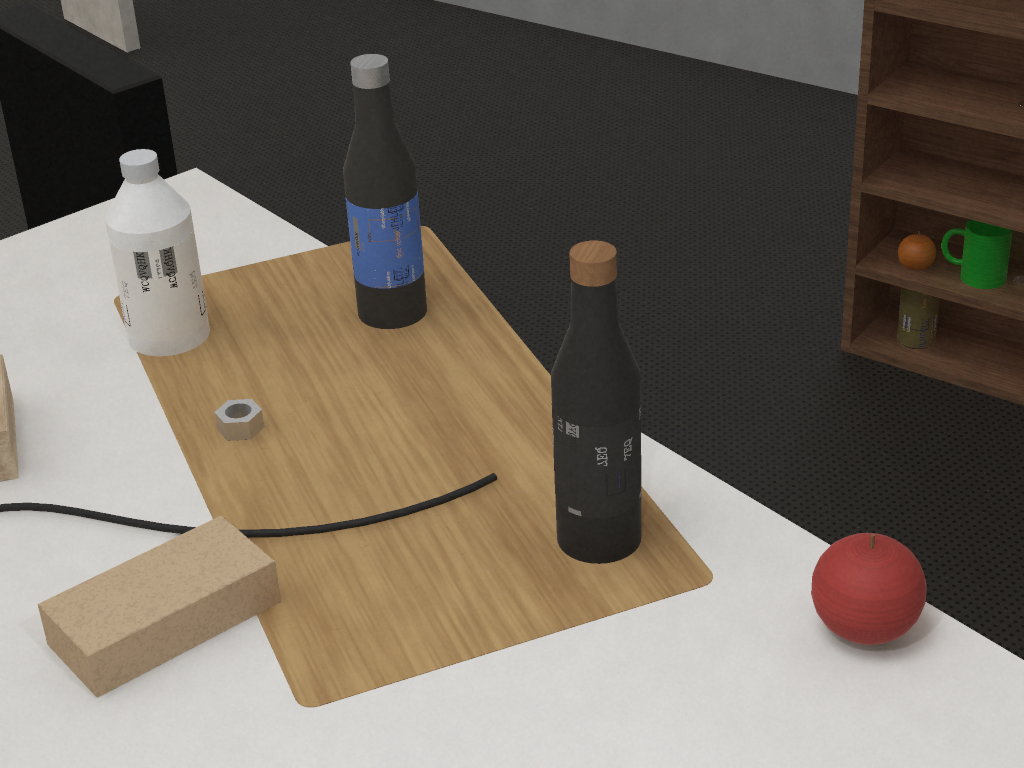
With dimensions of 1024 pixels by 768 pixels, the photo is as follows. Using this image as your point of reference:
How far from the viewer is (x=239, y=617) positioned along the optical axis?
1200 millimetres

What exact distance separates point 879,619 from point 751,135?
2.87m

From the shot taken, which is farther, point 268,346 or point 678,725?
point 268,346

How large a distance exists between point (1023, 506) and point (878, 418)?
1.016 feet

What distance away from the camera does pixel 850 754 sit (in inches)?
42.44

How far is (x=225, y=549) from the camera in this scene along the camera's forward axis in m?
1.21

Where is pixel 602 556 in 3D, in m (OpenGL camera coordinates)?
(0.063, -0.120, -1.236)

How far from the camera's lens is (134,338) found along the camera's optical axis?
149.6 centimetres

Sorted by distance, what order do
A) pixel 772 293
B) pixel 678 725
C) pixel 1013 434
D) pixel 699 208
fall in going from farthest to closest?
pixel 699 208, pixel 772 293, pixel 1013 434, pixel 678 725

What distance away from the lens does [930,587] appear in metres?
2.60

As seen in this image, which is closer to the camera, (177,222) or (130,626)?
(130,626)

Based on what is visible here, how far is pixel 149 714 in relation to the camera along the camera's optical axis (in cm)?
113.4

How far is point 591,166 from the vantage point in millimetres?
3796

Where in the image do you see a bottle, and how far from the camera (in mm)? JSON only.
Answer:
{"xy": [596, 418], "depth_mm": 1173}

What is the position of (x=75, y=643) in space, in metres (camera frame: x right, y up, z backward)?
(-0.279, -0.166, -1.138)

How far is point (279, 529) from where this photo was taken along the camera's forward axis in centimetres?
127.9

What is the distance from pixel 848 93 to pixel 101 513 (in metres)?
3.04

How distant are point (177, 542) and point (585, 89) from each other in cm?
304.3
